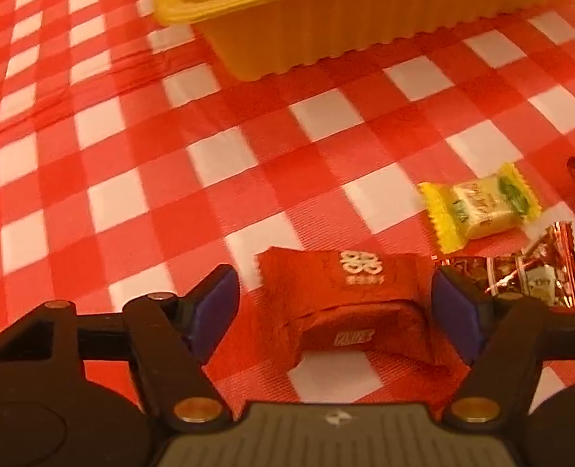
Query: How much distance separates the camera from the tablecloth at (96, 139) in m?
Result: ~0.235 m
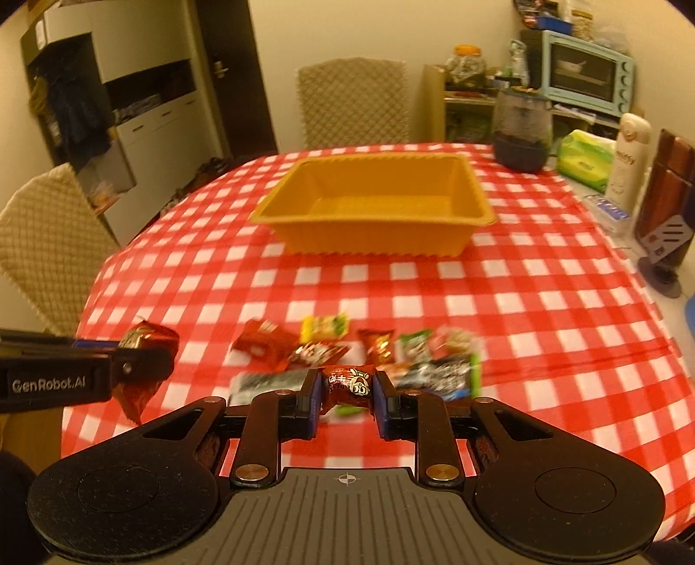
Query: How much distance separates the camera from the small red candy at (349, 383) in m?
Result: ~0.124 m
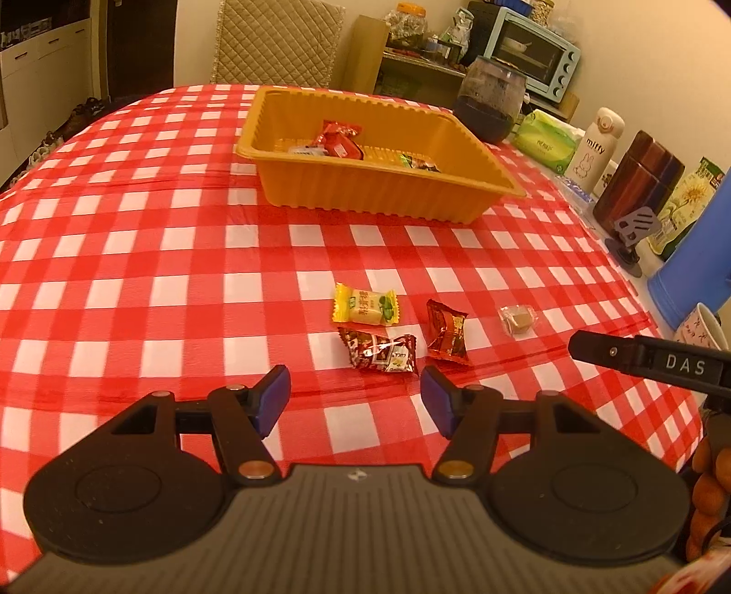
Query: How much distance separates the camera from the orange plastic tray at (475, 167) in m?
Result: ~0.364 m
